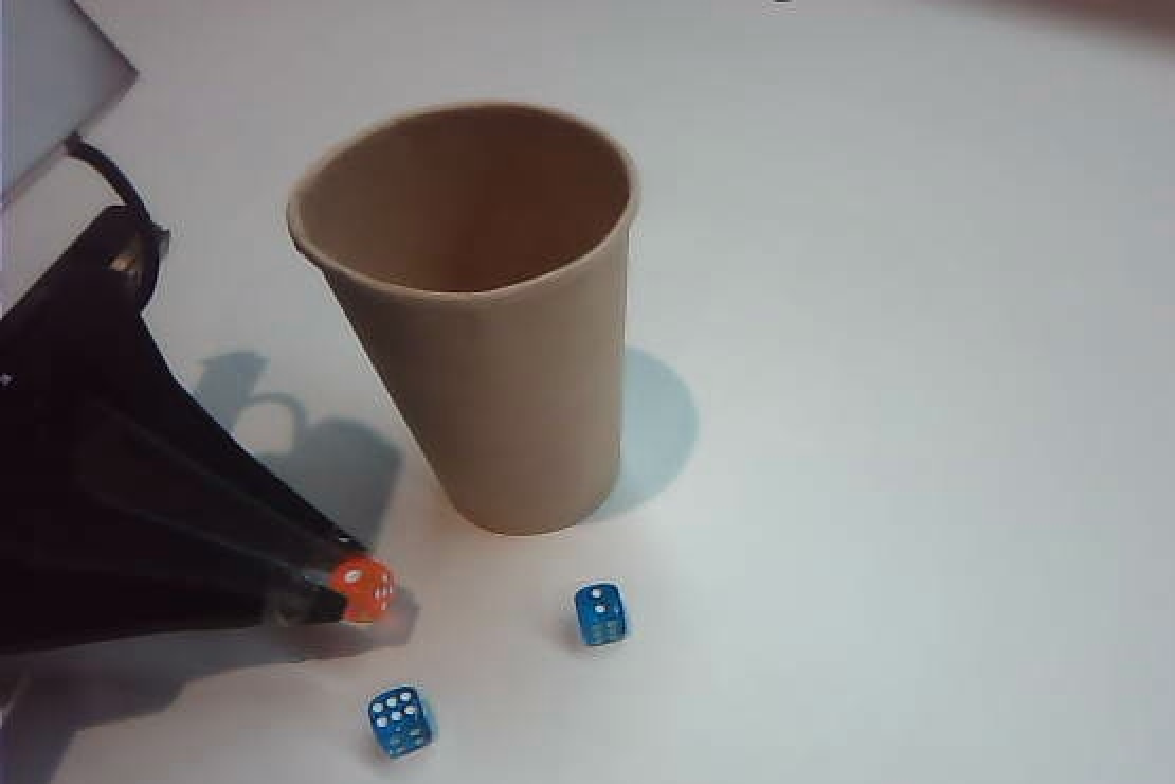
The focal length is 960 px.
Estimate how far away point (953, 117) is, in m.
0.395
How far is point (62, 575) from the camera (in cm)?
21.1
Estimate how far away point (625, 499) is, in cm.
27.9
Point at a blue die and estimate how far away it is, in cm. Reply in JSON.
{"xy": [600, 609], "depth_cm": 24.1}
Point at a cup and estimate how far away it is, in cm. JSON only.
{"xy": [462, 232], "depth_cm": 25.6}
